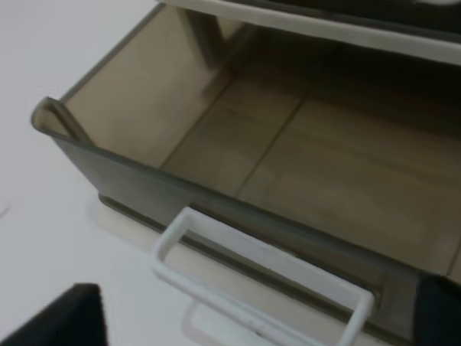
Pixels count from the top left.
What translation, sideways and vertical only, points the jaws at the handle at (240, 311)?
Left by 0.6 centimetres, then down by 6.0 centimetres.

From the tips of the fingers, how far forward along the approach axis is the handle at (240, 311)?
Approximately 7.5 centimetres.

